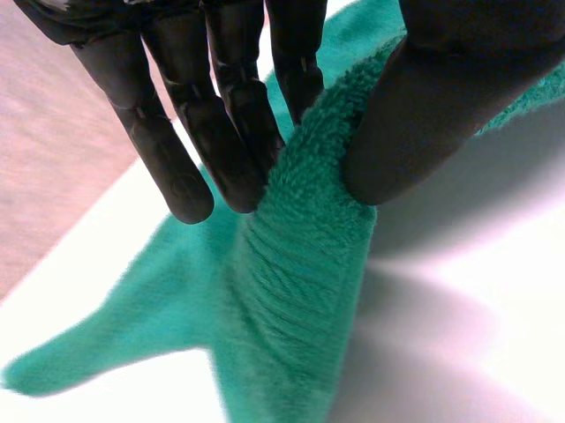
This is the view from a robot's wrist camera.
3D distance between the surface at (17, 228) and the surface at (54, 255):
7.1 cm.
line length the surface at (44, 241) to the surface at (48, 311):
23.0 cm.
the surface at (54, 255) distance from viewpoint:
52.1 cm.
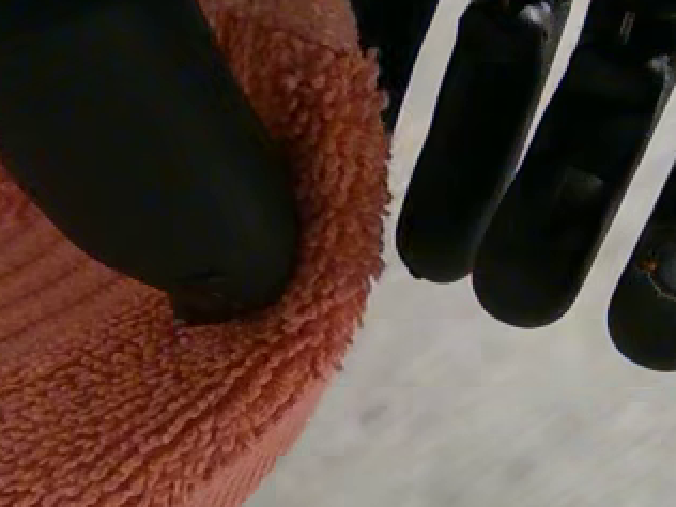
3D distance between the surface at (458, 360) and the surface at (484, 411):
3.8 cm.
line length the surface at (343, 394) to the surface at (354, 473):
5.1 cm.
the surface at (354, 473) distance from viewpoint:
52.2 cm.
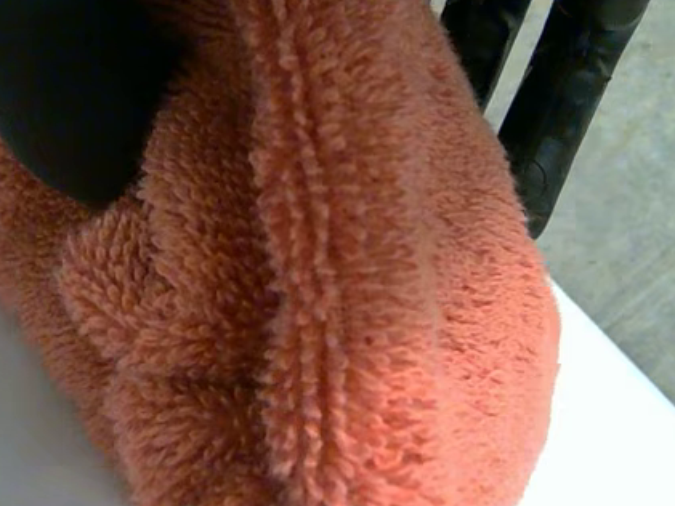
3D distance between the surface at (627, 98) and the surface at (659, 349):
23.1 cm.
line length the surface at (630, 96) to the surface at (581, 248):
14.9 cm.
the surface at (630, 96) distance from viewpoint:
59.1 cm.
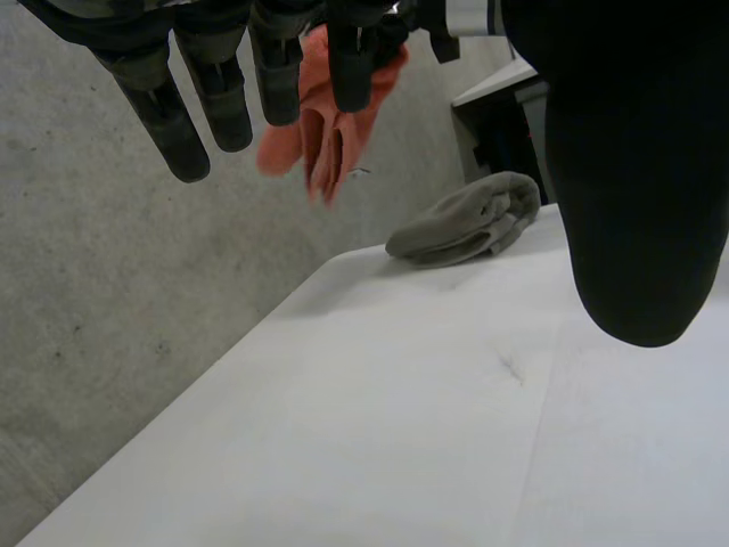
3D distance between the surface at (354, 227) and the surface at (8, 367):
73.6 cm.
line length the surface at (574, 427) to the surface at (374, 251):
61.4 cm.
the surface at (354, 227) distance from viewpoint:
109.9 cm.
